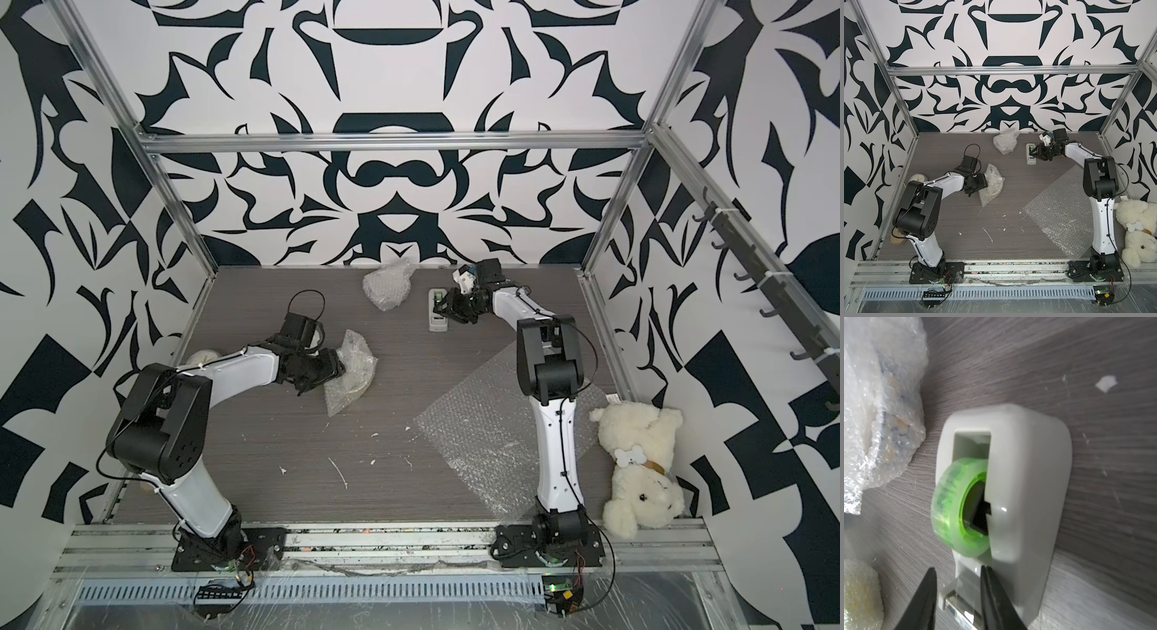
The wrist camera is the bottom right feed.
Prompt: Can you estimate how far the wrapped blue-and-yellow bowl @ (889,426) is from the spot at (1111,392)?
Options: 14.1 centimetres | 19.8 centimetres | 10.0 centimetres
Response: 14.1 centimetres

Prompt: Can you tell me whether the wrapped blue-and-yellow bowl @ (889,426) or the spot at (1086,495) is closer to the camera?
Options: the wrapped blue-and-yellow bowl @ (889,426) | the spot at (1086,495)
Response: the spot at (1086,495)

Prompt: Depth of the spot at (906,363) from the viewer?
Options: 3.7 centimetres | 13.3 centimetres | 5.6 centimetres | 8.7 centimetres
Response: 13.3 centimetres

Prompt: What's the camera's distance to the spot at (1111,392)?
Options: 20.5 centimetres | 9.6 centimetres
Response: 9.6 centimetres

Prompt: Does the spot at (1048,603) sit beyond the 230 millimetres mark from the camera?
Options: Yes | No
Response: No

